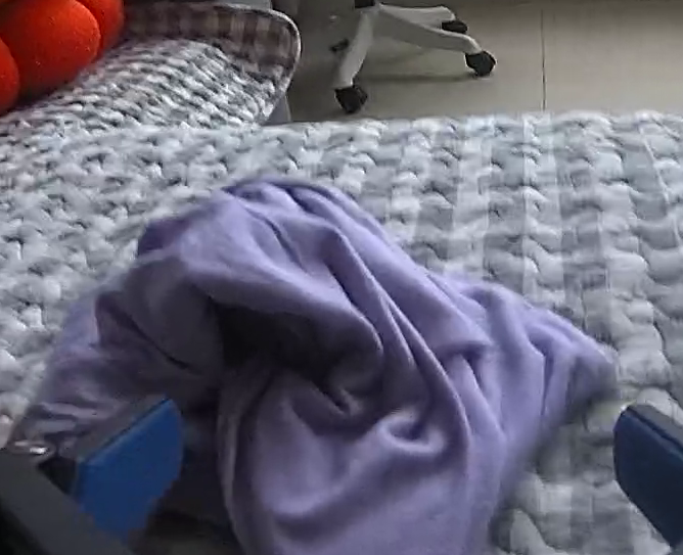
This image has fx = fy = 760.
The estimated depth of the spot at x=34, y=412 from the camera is 0.20 metres.
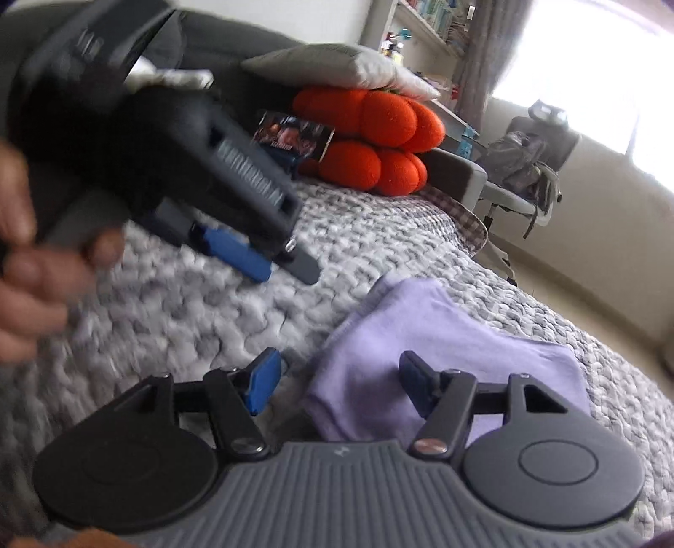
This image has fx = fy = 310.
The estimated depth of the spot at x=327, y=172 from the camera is 0.62 metres.
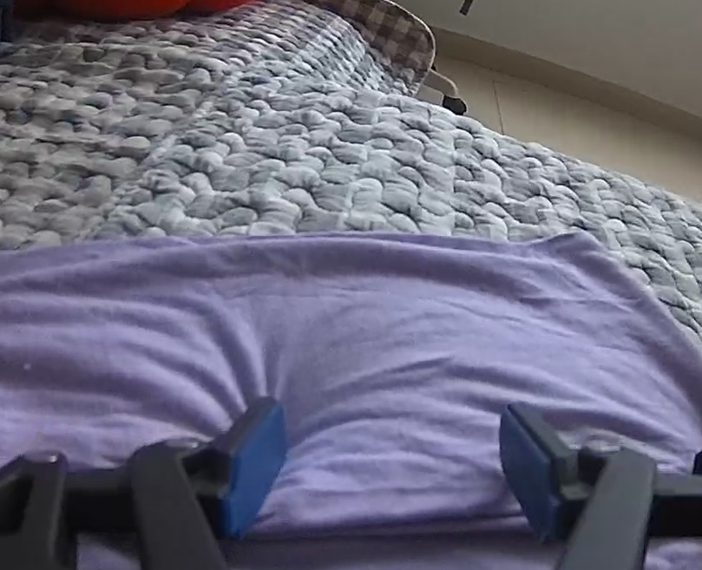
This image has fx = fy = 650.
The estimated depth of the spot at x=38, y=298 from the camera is 0.18 metres.
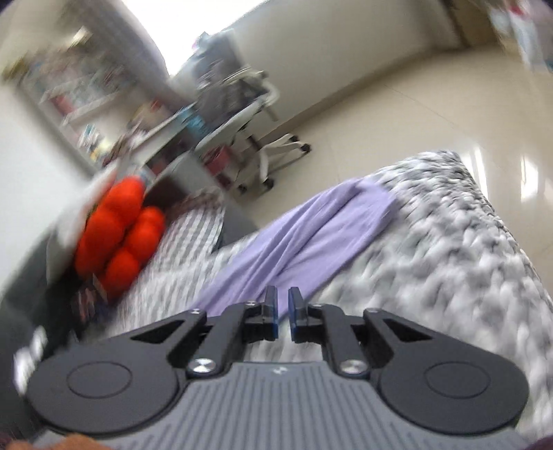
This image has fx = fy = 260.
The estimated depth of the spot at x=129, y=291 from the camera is 0.63 metres.
